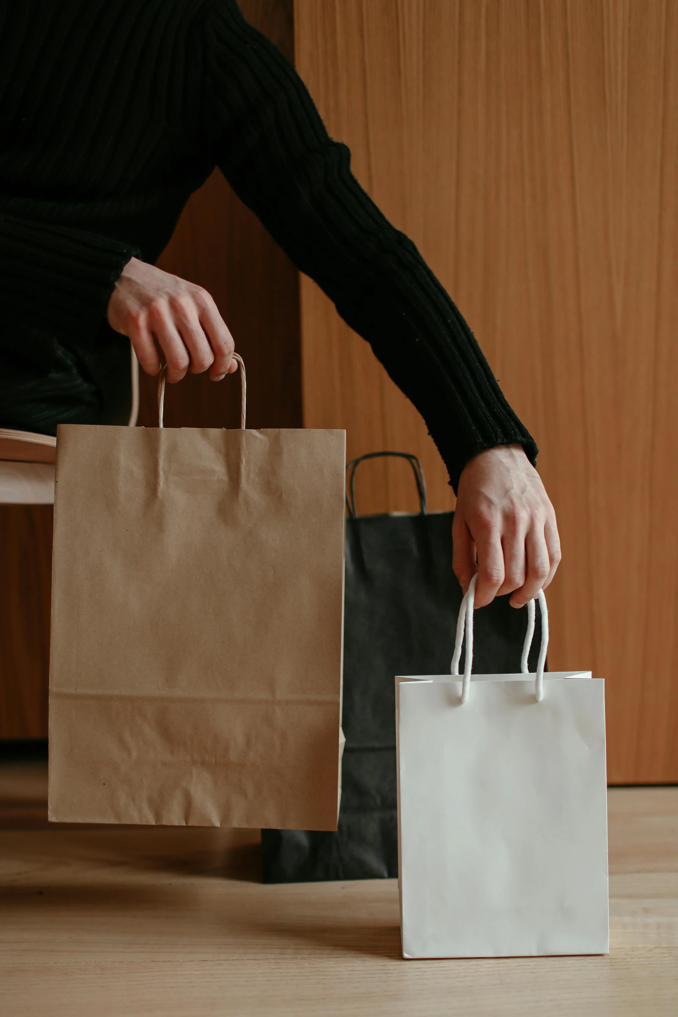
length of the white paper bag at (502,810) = 27.3 centimeters
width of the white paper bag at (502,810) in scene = 15.2 centimeters
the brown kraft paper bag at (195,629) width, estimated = 21.9 centimeters
